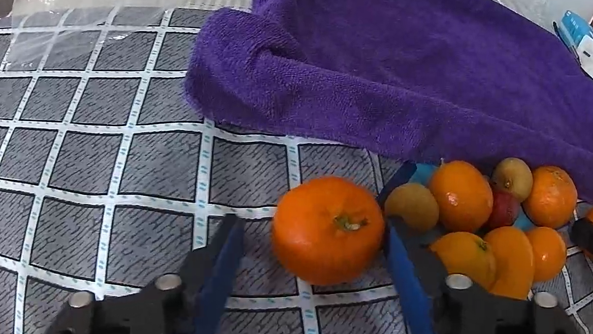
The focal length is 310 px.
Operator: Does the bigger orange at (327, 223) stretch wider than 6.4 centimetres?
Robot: no
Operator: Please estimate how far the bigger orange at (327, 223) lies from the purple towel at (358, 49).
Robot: 0.142 metres
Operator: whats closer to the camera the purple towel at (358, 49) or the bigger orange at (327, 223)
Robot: the bigger orange
